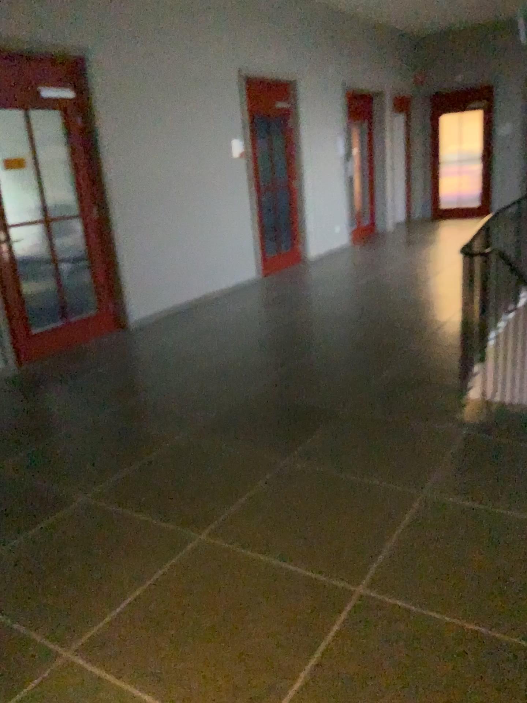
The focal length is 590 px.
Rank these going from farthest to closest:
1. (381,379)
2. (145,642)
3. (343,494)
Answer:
(381,379) > (343,494) > (145,642)

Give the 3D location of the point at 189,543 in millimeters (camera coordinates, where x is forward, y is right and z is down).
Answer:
(2330, -287, 786)

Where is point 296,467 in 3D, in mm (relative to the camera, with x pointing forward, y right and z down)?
(2854, 165, 593)

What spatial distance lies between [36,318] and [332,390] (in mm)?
2615

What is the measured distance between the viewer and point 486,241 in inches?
140

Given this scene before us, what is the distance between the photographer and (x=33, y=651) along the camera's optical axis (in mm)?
1868

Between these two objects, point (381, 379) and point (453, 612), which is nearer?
point (453, 612)

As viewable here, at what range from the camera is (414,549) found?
2.19 m

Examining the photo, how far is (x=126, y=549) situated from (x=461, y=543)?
1280 mm

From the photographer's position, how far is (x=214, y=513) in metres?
2.52

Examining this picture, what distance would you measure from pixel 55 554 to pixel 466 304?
8.25ft

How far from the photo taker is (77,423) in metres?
3.59

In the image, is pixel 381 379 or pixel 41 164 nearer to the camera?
pixel 381 379

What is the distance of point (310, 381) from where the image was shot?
3930 mm

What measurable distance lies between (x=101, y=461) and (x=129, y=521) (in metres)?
0.64

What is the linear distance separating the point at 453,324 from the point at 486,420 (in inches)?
78.1

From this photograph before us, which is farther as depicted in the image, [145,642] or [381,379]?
[381,379]

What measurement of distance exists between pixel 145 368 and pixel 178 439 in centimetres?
134

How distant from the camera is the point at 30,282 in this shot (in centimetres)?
484

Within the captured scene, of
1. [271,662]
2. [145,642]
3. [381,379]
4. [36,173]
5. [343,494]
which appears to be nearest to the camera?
[271,662]

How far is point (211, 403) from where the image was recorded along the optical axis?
371 centimetres

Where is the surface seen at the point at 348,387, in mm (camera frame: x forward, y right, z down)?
(3787, 552, 278)

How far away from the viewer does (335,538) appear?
7.52ft
